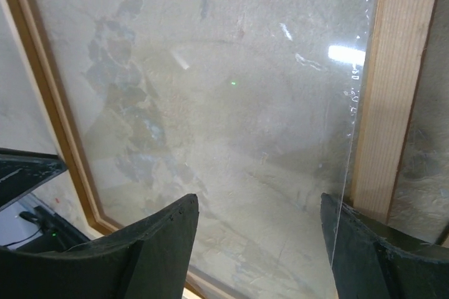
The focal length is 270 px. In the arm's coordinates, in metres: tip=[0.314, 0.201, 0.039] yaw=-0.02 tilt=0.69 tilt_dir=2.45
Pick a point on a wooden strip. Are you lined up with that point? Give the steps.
Wooden strip: at (403, 17)
Going straight down, the gripper lands at: (280, 182)
Gap right in the image ~ 0.054 m
Gap up in the image ~ 0.089 m
Image right, in the arm's axes = (cos(yaw), sin(yaw)) = (cos(-0.02), sin(-0.02)) = (1.000, -0.020)
Image up, in the arm's axes = (-sin(yaw), cos(yaw)) = (0.020, 1.000)
Move = gap right * image right + gap up * image up = 0.054 * (1.000, -0.020) + 0.089 * (0.020, 1.000) = (0.056, 0.088) m
Goal = tip + move = (0.314, 0.201) + (0.056, 0.088) = (0.370, 0.289) m
Length of the move = sqrt(0.056**2 + 0.088**2) = 0.104 m
Lined up (within 0.02 m)? 0.104 >= 0.02, so no
